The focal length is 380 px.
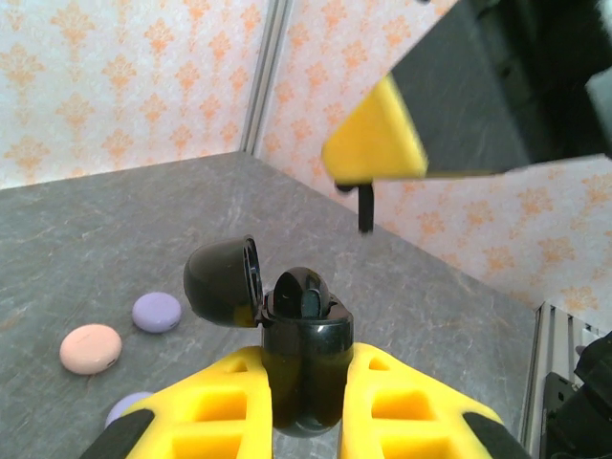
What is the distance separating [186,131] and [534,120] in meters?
0.753

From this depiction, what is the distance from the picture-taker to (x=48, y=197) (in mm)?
538

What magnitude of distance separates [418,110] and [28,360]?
37.9cm

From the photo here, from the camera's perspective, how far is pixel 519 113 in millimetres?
125

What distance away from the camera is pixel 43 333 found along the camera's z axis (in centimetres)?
35.5

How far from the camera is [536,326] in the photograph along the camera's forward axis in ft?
2.052

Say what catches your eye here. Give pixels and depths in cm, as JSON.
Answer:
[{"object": "pink round case", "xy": [92, 347], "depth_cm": 33.5}, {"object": "black earbud", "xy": [365, 209], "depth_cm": 15.7}, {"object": "open black charging case", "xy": [306, 335], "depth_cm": 7.4}, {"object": "lilac round case", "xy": [156, 312], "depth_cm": 39.0}]

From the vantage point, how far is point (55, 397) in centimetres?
30.9

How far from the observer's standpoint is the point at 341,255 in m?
0.628

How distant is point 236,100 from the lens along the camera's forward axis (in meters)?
0.865

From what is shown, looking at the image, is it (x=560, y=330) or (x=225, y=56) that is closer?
(x=560, y=330)

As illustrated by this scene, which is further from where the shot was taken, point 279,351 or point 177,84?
point 177,84

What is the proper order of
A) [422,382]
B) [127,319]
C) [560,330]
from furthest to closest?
[560,330], [127,319], [422,382]

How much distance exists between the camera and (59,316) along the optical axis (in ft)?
1.228

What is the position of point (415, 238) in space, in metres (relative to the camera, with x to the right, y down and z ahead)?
(0.240, 0.017, 0.789)

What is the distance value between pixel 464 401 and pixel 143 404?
5.5cm

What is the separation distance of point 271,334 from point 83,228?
51.4cm

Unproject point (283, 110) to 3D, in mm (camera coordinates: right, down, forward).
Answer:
(-42, -282, 885)
